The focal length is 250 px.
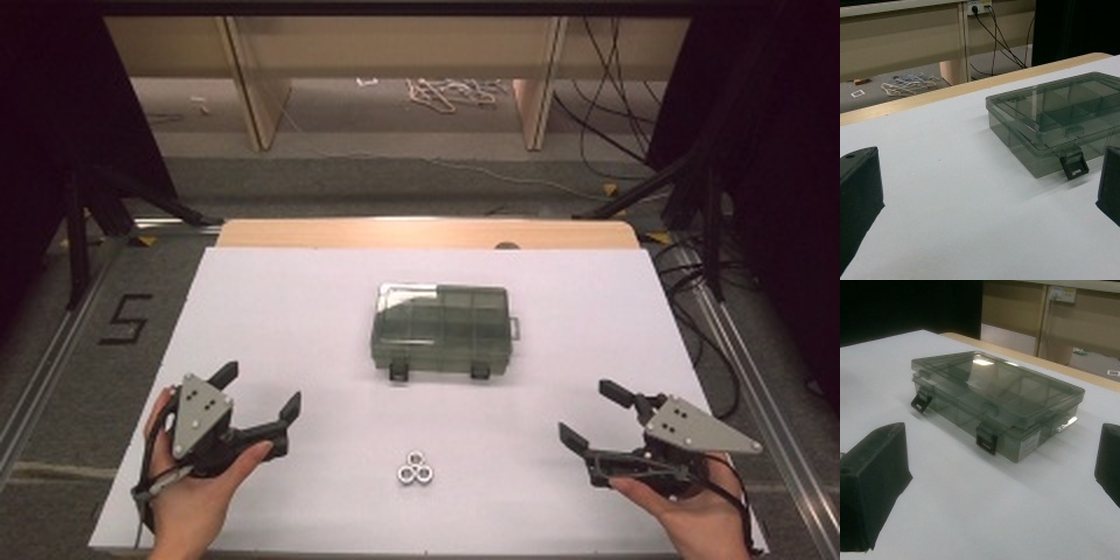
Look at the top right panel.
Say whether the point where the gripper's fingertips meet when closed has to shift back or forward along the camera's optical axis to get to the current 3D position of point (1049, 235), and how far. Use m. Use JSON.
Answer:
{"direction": "forward", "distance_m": 0.115}

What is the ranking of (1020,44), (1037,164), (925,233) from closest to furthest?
(925,233)
(1037,164)
(1020,44)

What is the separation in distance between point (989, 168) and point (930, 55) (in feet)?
5.151

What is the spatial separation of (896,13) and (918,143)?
4.630 ft

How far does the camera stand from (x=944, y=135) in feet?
1.212

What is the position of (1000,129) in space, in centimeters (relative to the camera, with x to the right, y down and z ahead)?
(2.7, -1.5, 34.2)

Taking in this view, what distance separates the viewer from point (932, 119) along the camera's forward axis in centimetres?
41.1

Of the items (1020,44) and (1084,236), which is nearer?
(1084,236)

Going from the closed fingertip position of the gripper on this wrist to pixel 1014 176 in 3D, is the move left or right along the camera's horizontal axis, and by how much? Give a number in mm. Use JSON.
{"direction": "right", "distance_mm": 34}

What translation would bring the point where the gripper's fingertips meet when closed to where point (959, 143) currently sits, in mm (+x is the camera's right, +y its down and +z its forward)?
(-34, -4, 241)

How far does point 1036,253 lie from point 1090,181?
0.368ft

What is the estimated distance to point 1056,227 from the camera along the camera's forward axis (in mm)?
235

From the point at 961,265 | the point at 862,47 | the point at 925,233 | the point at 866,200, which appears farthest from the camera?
the point at 862,47

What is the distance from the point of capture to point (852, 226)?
7.3 centimetres

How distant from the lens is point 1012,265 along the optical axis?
207 mm

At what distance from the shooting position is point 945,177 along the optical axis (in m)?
0.296

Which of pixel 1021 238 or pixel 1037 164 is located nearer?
pixel 1021 238

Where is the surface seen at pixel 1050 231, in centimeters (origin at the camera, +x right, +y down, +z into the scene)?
(6.4, 8.3, 23.2)

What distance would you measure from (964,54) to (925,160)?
1.607 meters

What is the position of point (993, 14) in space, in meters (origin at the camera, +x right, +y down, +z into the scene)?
(0.090, -0.851, 1.717)

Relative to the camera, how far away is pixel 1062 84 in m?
0.397

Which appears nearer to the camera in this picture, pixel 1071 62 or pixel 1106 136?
pixel 1106 136

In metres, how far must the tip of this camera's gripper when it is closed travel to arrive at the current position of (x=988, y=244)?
0.138

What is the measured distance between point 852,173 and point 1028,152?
0.232 meters

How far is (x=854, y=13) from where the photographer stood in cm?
134.9

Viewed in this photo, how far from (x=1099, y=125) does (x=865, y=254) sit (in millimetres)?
278

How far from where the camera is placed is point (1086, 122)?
0.912 ft
